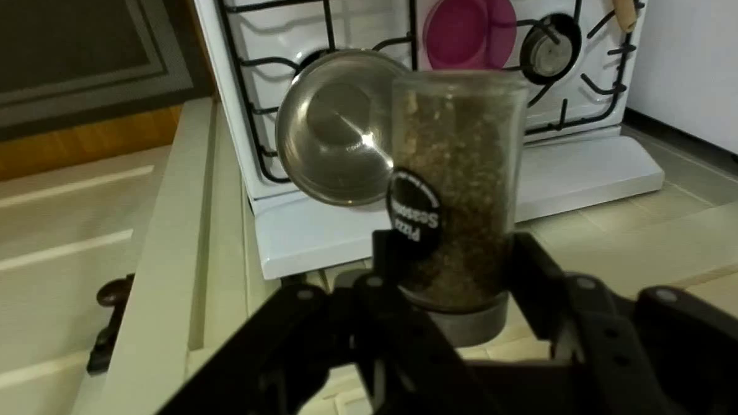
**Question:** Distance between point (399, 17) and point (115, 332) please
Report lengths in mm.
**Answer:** 612

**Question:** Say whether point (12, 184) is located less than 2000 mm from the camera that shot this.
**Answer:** Yes.

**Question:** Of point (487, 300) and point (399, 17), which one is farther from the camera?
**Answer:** point (399, 17)

